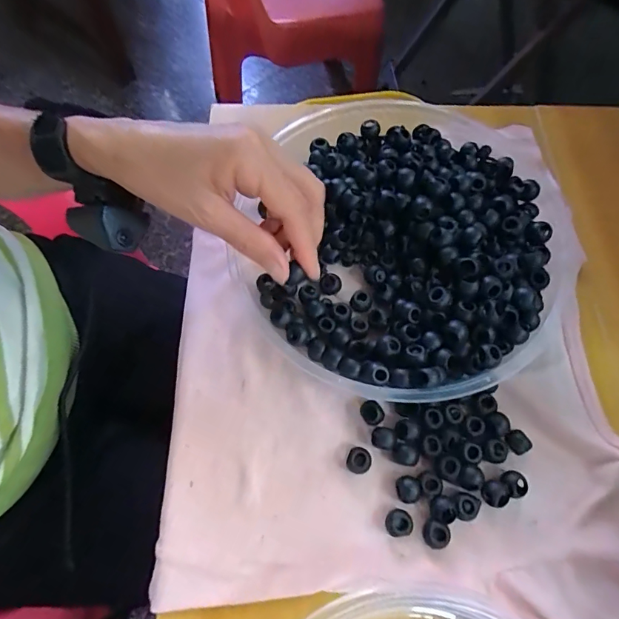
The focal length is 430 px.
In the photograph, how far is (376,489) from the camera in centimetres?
26.7

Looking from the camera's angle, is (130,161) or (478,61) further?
(478,61)

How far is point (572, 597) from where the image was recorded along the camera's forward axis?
24.1 cm

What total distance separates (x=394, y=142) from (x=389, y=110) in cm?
2.9

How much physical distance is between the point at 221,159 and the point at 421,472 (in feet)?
0.718

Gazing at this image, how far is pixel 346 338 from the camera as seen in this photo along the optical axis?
0.290 metres

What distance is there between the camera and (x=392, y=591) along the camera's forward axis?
24.2 cm

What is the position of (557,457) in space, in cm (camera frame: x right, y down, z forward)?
(15.8, 9.4, 27.4)

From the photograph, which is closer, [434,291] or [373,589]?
[373,589]

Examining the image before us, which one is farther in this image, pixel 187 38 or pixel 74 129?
pixel 187 38

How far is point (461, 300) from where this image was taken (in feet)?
0.927

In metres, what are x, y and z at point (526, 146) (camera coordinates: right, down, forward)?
(0.187, -0.139, 0.371)

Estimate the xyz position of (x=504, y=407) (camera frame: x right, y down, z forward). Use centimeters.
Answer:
(12.8, 6.5, 28.4)

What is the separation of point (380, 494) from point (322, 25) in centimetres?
79.1

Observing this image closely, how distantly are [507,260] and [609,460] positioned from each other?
139mm

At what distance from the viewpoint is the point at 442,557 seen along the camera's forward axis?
251 millimetres

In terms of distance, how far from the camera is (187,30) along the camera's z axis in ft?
3.851

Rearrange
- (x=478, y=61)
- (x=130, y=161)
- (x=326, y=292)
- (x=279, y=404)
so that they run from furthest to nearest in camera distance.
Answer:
(x=478, y=61) > (x=326, y=292) > (x=279, y=404) > (x=130, y=161)

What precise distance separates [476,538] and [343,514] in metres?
0.080

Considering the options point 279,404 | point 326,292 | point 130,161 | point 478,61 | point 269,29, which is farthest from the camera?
point 478,61

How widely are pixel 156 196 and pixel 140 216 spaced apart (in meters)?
0.057

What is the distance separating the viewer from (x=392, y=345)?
0.918ft

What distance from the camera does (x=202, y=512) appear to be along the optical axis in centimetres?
26.0
